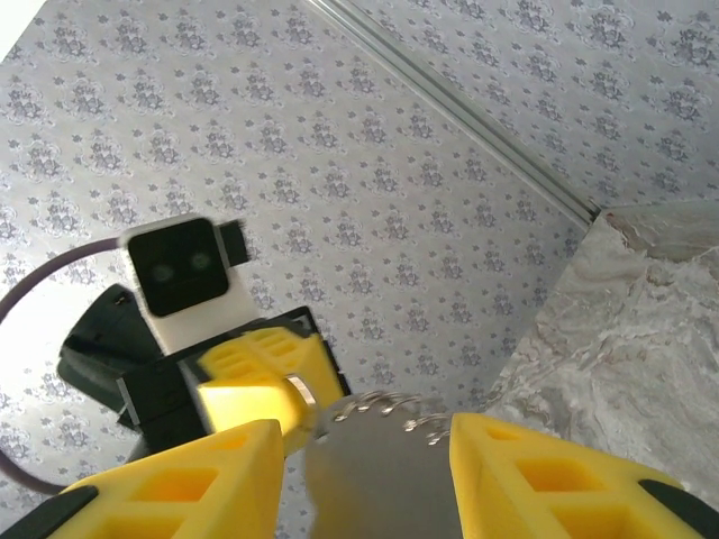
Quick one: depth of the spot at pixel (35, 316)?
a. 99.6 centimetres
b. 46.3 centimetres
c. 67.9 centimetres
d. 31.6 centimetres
c
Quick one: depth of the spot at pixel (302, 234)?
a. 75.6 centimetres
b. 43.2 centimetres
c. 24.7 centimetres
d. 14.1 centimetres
a
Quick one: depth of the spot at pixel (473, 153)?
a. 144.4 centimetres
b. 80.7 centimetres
b
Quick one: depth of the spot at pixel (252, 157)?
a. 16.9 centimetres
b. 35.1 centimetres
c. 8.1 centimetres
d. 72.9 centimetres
d
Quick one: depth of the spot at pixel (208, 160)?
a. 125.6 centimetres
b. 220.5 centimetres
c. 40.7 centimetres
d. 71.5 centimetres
d
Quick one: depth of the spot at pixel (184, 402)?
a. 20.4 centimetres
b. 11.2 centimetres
a
